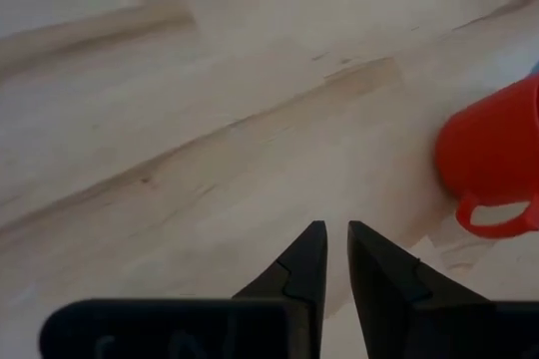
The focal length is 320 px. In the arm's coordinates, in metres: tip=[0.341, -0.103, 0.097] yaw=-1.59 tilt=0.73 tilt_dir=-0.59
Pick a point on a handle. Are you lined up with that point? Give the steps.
Handle: at (525, 223)
Going straight down, the gripper lands at: (253, 250)
Gap right in the picture: about 0.136 m
Gap up in the picture: about 0.015 m
Picture right, in the arm's axes = (cos(yaw), sin(yaw)) = (cos(-1.59), sin(-1.59)) = (-0.019, -1.000)
Picture up, in the arm's axes = (-sin(yaw), cos(yaw)) = (1.000, -0.019)
Move = gap right * picture right + gap up * picture up = 0.136 * (-0.019, -1.000) + 0.015 * (1.000, -0.019) = (0.012, -0.136) m
Target = tip + move = (0.341, -0.103) + (0.012, -0.136) = (0.353, -0.239) m
Length of the move = sqrt(0.012^2 + (-0.136)^2) = 0.137 m
Lined up (within 0.02 m)? 0.137 >= 0.02, so no
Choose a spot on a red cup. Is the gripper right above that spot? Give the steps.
Red cup: at (530, 145)
Going straight down, the gripper lands at: (253, 250)
Gap right in the picture: about 0.136 m
Gap up in the picture: about 0.060 m
Picture right, in the arm's axes = (cos(yaw), sin(yaw)) = (cos(-1.59), sin(-1.59)) = (-0.019, -1.000)
Picture up, in the arm's axes = (-sin(yaw), cos(yaw)) = (1.000, -0.019)
Move = gap right * picture right + gap up * picture up = 0.136 * (-0.019, -1.000) + 0.060 * (1.000, -0.019) = (0.057, -0.137) m
Target = tip + move = (0.341, -0.103) + (0.057, -0.137) = (0.398, -0.240) m
Length of the move = sqrt(0.057^2 + (-0.137)^2) = 0.148 m
Lined up (within 0.02 m)? 0.148 >= 0.02, so no
